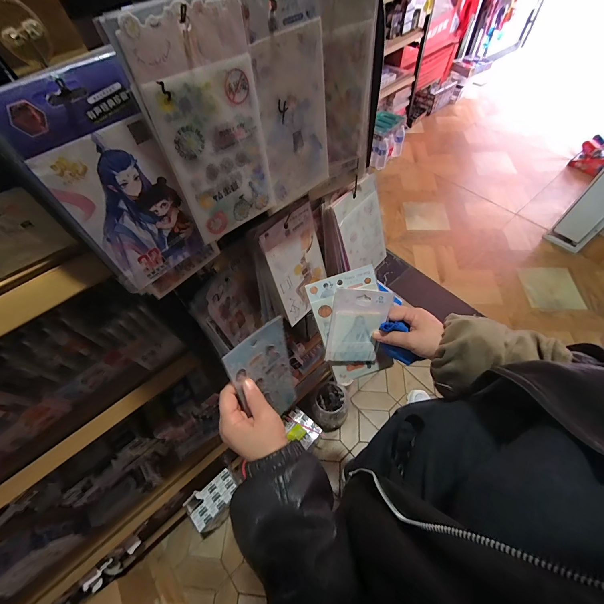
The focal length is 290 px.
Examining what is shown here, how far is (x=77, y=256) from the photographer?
289 mm

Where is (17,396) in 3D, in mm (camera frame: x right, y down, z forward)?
(-364, 121, 371)

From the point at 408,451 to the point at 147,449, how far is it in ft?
2.196

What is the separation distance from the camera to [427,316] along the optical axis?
417mm

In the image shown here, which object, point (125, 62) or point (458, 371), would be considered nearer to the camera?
point (125, 62)

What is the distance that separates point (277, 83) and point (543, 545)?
383 millimetres

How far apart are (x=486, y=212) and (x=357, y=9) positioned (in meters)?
1.821

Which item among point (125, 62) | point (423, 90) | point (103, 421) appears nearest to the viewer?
point (125, 62)

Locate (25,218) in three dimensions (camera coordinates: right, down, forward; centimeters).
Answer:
(-23.5, -7.0, 24.6)

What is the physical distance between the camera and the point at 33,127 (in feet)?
0.604

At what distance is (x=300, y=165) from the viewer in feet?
1.144

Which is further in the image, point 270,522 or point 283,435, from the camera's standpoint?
point 283,435

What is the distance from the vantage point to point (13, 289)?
0.876 ft

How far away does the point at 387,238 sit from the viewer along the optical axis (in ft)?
5.544

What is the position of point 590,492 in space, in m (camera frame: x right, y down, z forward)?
(0.162, 0.107, 0.163)

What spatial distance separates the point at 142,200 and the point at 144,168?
0.089ft

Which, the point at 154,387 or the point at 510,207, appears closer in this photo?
the point at 154,387

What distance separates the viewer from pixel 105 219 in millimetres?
238

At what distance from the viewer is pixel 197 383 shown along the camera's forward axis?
30.85 inches

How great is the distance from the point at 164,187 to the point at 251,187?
9.1 centimetres

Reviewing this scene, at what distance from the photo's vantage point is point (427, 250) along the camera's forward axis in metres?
1.646

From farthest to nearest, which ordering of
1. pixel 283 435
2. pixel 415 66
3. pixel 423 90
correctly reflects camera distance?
1. pixel 423 90
2. pixel 415 66
3. pixel 283 435

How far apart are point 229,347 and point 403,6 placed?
2192mm
